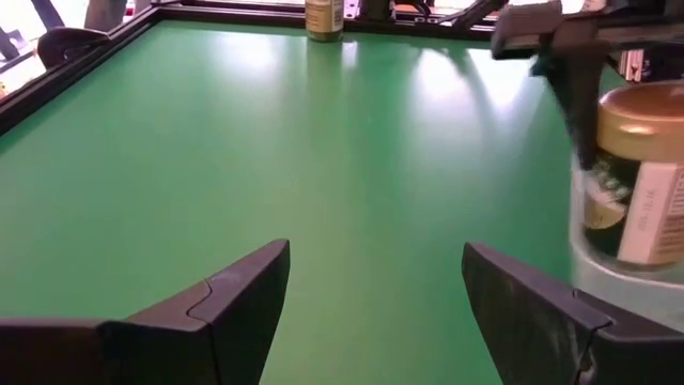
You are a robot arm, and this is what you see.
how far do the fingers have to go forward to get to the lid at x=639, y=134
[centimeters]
8.4 cm.

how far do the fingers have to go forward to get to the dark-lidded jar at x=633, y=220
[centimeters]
7.9 cm.

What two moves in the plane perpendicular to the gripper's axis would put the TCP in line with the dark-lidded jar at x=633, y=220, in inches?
Right: 5.9 in and down: 0.9 in.

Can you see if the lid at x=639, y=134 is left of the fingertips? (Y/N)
N.

